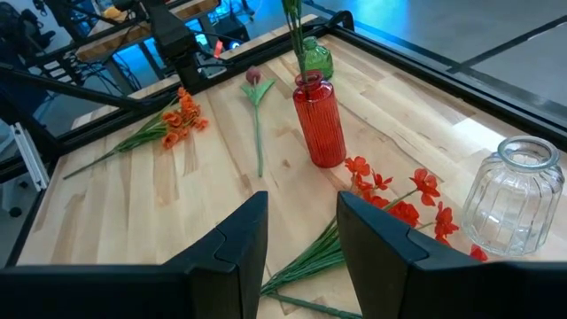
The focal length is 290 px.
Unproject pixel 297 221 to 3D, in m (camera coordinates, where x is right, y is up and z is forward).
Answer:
(0.021, -0.083, 0.362)

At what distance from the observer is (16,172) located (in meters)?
0.657

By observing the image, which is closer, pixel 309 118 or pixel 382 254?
pixel 382 254

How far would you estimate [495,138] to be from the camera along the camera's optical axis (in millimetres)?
361

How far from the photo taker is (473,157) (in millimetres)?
352

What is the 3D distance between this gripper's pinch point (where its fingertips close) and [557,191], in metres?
0.225

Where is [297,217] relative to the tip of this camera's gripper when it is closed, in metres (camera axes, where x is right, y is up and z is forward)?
(0.010, -0.060, 0.258)

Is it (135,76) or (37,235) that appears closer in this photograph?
(37,235)

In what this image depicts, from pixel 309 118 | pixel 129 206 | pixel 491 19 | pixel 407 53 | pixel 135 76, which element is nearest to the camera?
pixel 309 118

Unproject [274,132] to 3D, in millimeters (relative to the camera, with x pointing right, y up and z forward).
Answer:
(-12, 41, 495)

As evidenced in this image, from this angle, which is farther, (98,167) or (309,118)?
(98,167)

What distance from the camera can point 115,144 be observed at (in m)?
0.624

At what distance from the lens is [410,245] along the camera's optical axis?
0.065 meters

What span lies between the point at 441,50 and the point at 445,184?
1.946 meters

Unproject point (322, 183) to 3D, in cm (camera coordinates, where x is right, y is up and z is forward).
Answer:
(5.6, -3.8, 39.2)

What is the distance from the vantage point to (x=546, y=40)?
1696mm

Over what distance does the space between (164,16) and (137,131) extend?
25.1cm

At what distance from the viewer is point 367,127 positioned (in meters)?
0.440

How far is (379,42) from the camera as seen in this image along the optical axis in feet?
1.910

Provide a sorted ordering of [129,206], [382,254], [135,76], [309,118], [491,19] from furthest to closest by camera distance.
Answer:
[491,19] → [135,76] → [129,206] → [309,118] → [382,254]

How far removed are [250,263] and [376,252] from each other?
3.2 cm

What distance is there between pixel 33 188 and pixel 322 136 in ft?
2.196

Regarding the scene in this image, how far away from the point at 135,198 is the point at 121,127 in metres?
0.268

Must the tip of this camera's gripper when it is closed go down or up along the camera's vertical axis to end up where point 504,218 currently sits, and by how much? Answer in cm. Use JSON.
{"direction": "down", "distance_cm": 3.4}

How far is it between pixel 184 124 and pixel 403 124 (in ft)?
1.344

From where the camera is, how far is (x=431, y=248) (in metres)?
0.064

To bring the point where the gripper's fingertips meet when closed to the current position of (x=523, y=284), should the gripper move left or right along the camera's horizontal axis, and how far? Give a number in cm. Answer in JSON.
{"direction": "right", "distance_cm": 2.0}
